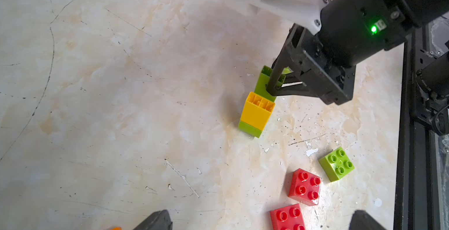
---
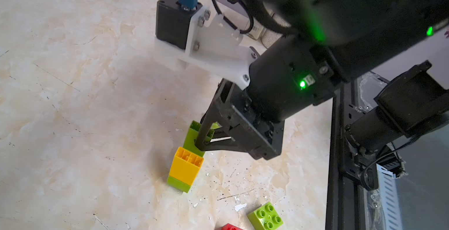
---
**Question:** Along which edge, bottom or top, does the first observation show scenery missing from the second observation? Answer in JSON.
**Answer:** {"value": "bottom"}

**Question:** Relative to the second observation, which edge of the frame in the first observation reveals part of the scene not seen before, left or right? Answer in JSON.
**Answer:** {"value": "left"}

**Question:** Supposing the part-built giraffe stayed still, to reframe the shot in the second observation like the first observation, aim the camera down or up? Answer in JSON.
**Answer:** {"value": "down"}

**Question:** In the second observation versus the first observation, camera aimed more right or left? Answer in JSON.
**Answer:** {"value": "right"}

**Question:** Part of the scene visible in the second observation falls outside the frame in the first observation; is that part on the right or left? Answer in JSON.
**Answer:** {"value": "right"}

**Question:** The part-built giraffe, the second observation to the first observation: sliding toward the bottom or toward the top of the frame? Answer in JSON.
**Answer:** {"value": "toward the top"}

